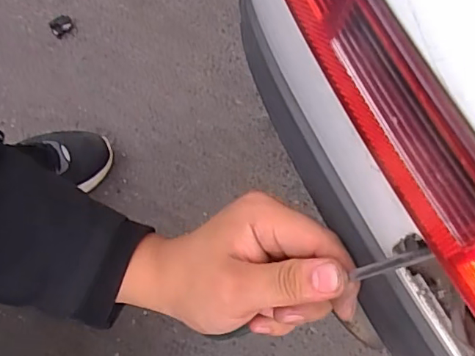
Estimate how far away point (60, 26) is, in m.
0.90
